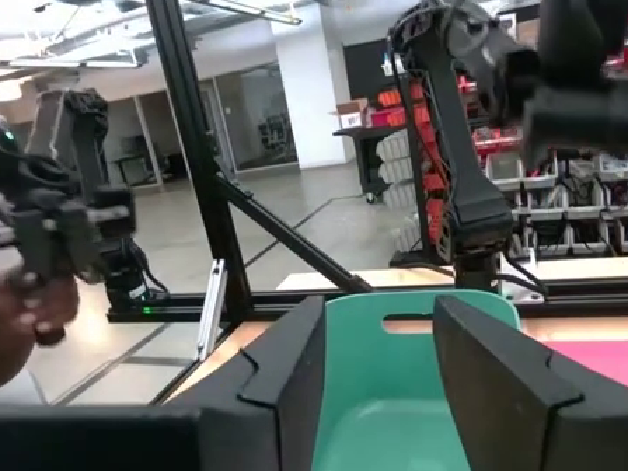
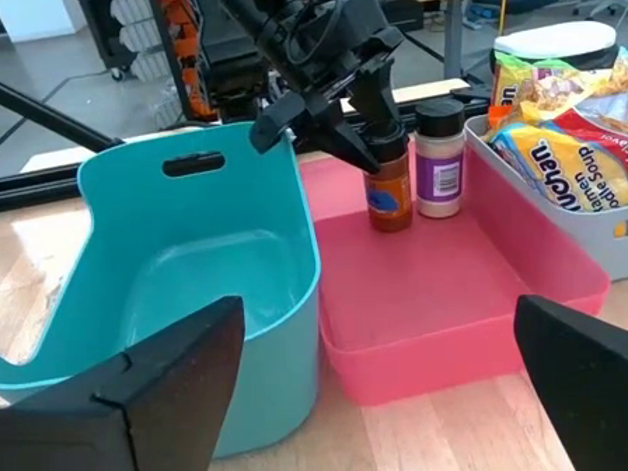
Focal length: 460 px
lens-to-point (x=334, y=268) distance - 16.9 in.
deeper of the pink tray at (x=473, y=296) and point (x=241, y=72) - Point (x=241, y=72).
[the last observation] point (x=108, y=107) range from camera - 131.4 in.
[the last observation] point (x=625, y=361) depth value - 2.7 in.
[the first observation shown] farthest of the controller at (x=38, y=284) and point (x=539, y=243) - Point (x=539, y=243).
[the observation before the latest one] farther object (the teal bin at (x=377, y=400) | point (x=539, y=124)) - The teal bin at (x=377, y=400).
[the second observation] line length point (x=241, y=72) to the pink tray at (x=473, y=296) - 14.6 in.
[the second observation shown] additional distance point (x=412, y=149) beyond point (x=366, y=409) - 7.1 in.
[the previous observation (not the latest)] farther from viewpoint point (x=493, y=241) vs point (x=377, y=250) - Point (x=377, y=250).
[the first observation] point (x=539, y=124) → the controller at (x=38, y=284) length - 17.1 in.
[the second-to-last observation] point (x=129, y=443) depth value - 1.4 in.
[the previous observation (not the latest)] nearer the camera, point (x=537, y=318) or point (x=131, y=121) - Point (x=537, y=318).
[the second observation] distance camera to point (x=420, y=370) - 11.2 in.
